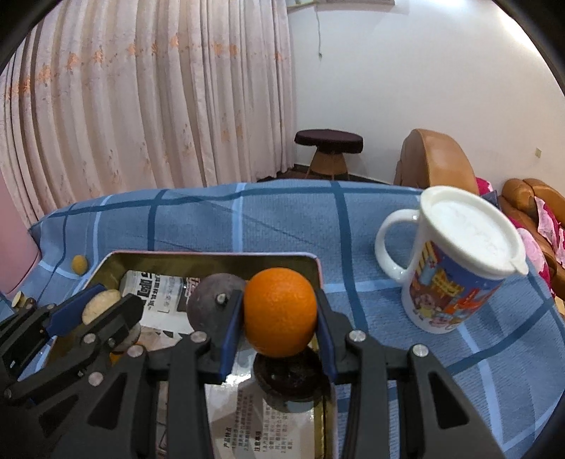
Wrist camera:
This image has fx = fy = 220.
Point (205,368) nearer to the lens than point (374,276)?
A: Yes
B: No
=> A
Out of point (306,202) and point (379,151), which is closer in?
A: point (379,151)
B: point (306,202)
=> B
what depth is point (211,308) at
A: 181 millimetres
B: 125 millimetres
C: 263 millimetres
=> B
